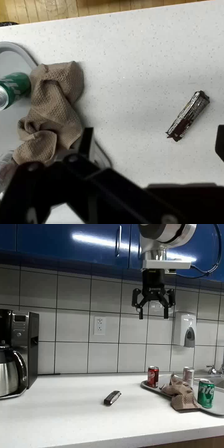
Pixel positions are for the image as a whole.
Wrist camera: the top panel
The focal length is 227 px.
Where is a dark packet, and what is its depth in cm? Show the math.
Position in the image: (187, 116)
Endpoints: (170, 137), (205, 93)
Span in the image = √((205 − 170)² + (137 − 93)²) = 56 px
Physical span ≈ 12.3 cm
Distance from the camera = focal length × physical span ÷ span in the image = 227 × 12.3 ÷ 56 = 49.9 cm
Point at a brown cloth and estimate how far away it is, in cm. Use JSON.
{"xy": [54, 102], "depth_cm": 46.2}
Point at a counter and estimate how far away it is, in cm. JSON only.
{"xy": [148, 62], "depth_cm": 48.3}
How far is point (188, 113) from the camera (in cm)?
49.2
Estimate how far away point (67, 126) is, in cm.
53.2
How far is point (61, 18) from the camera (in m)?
1.276
